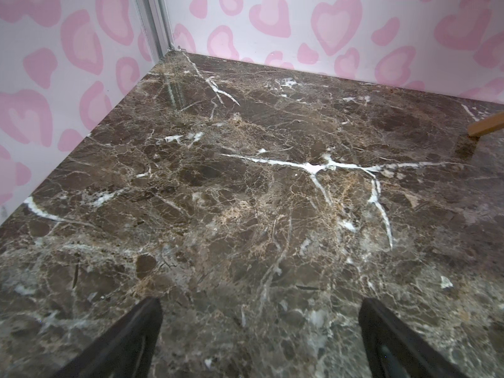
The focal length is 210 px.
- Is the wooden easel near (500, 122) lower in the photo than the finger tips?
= No
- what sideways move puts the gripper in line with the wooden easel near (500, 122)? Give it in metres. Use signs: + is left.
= -0.276
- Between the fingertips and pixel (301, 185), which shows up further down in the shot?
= The fingertips
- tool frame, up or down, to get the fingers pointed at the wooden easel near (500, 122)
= up
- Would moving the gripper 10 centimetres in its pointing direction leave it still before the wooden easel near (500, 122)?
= Yes
